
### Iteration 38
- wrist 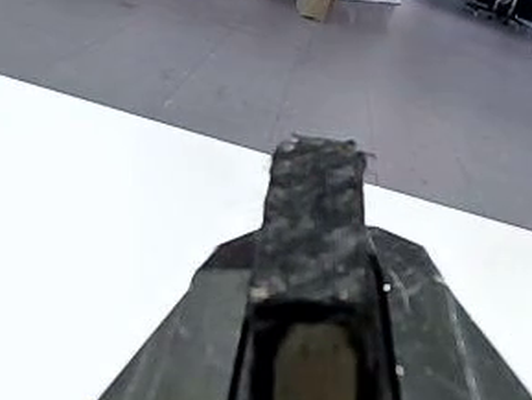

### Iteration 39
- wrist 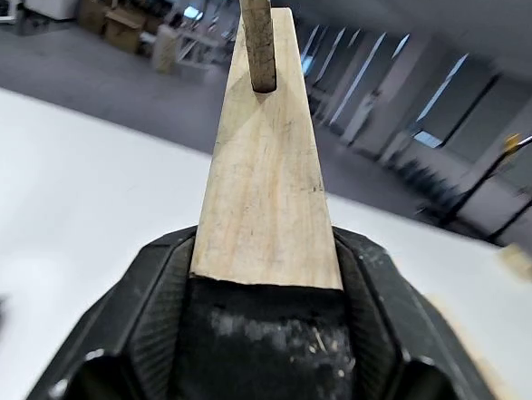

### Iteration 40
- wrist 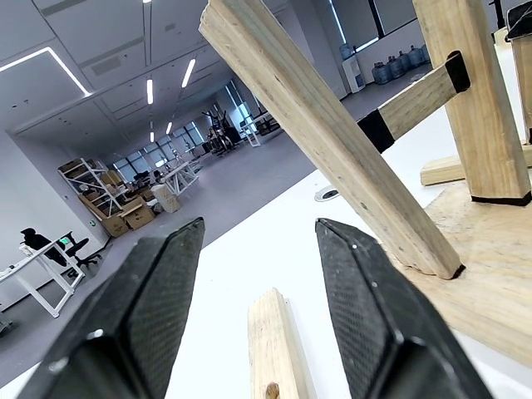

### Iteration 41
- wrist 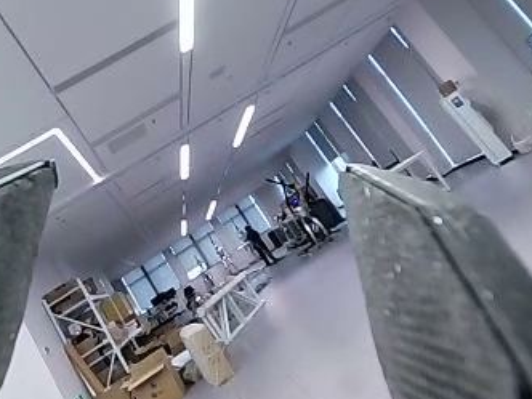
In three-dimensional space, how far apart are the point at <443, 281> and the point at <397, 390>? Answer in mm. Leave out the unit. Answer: 25
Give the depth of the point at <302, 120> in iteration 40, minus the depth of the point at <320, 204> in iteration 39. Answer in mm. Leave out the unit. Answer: 51
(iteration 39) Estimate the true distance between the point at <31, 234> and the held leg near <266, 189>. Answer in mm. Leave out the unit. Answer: 207
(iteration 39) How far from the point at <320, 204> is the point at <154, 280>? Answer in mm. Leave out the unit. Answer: 53
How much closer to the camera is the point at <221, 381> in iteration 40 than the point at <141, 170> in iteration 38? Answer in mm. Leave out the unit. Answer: 184
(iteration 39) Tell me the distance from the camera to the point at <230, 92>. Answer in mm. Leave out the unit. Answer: 126
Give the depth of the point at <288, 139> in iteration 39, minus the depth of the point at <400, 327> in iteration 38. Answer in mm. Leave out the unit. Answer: 40
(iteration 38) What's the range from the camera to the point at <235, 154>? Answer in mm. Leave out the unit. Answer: 458
